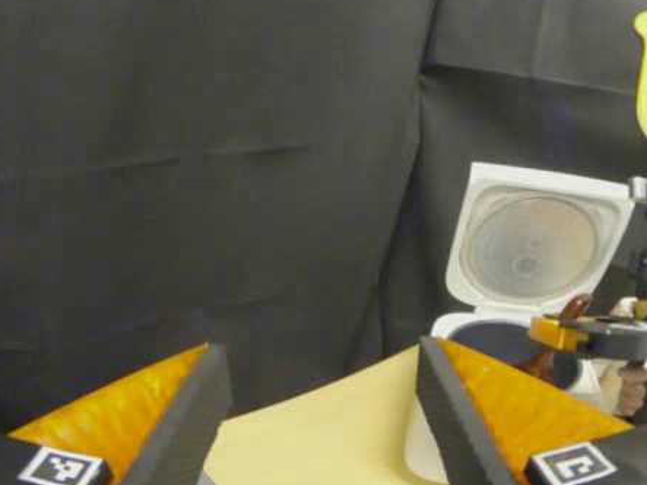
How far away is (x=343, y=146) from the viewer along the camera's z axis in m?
1.023

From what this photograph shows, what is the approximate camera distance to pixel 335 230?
110.2cm

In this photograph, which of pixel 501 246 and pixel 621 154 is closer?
pixel 501 246

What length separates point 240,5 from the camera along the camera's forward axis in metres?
0.726

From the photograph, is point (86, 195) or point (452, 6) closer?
point (86, 195)

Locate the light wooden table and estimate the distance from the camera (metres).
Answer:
[322,481], 0.584 metres

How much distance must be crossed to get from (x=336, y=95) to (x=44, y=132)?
0.609 meters

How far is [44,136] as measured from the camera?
1.996ft

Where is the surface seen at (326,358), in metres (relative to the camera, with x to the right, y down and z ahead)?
(0.008, 0.370, 1.265)

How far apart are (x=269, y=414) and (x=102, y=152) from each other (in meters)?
0.535

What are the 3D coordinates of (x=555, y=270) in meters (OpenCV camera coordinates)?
(0.368, 0.069, 0.686)

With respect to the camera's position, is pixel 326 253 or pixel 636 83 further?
pixel 326 253

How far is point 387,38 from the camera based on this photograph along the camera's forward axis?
3.257 ft

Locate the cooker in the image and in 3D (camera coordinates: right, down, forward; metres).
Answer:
(533, 249), at (0.322, 0.025, 0.673)

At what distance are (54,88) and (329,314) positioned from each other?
879mm

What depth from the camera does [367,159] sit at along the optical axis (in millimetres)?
1088

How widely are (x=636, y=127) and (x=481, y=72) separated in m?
0.422

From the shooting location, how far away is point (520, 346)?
2.344ft

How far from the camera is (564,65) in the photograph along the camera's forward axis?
2.920 feet
